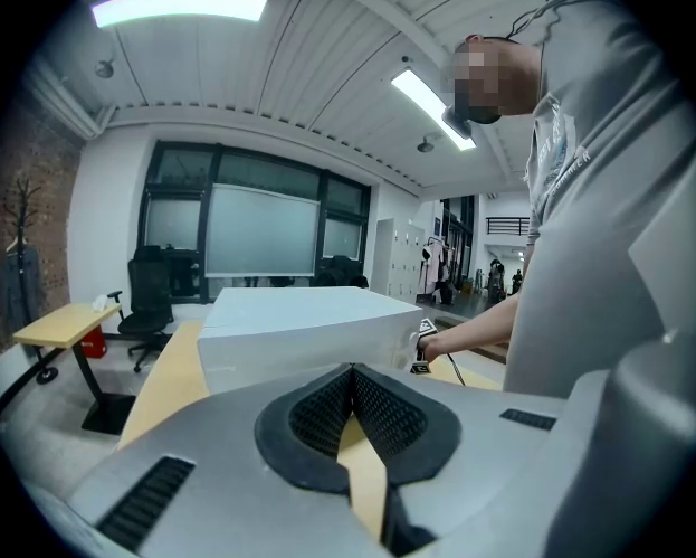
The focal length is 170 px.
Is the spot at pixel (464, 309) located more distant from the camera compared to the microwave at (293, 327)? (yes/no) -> Yes
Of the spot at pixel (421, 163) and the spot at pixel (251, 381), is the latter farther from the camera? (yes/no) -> No
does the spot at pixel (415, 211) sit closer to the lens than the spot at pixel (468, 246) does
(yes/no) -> Yes
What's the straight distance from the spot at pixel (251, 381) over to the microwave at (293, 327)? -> 10 cm
